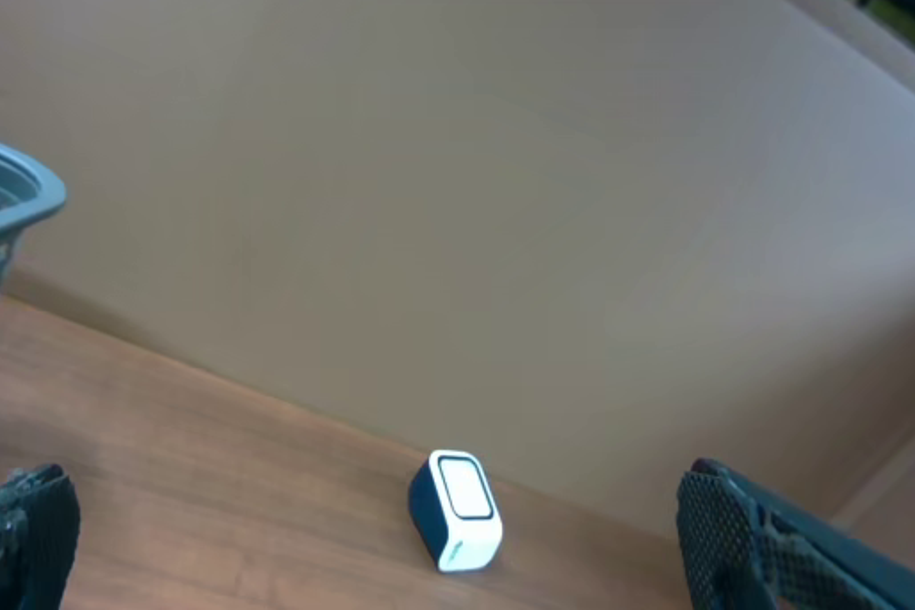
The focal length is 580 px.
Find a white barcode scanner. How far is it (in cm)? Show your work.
Location: (454, 511)
Endpoints: (432, 453), (475, 568)
Apparent size = sqrt((475 - 432)^2 + (568 - 453)^2) = 123 px
True size: about 14.4 cm
Distance = focal length * true size / apparent size = 580 * 14.4 / 123 = 67.9 cm
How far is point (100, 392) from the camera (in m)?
0.682
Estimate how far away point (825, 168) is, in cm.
72.6
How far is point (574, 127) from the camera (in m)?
0.694
